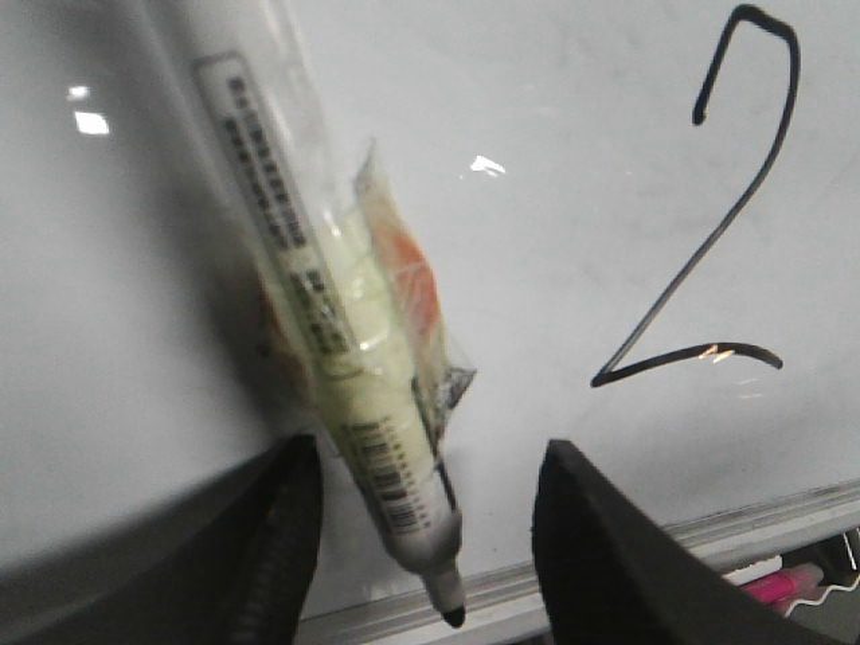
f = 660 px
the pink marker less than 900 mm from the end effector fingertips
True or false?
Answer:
true
